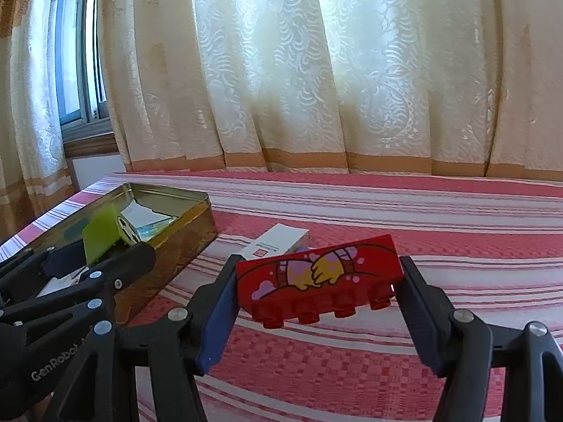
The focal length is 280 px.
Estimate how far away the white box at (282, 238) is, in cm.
28.0
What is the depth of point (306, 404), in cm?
13.3
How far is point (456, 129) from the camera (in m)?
0.424
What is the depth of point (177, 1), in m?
0.389
